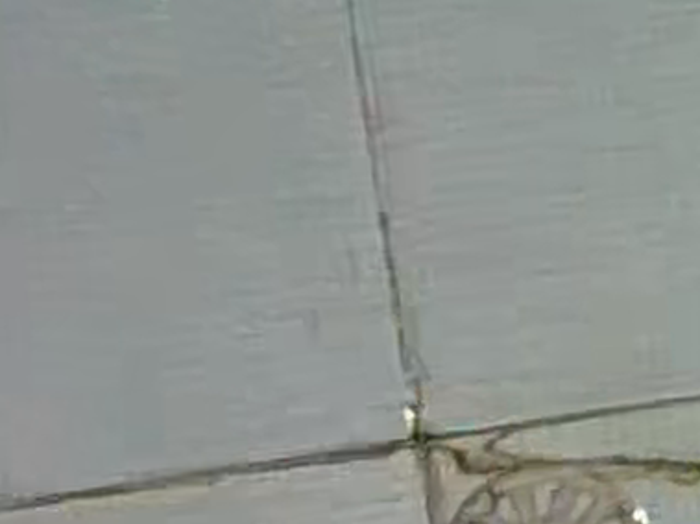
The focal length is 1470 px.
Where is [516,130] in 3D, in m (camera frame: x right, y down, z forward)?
(0.063, -0.050, 0.560)

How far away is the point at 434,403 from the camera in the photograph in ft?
1.772

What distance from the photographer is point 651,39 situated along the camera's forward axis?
1.870 ft

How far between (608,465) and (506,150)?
0.410 feet

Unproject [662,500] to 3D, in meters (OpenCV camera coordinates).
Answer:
(0.116, 0.089, 0.539)

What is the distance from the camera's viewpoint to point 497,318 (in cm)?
55.1

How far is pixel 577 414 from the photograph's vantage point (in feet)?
1.808

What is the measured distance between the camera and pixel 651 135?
0.569 meters

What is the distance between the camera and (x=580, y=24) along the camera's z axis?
22.32 inches

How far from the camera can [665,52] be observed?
1.875 ft

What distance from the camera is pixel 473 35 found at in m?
0.558

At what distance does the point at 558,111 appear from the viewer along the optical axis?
56.4cm

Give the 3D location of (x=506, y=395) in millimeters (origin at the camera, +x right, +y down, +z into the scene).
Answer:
(58, 50, 547)
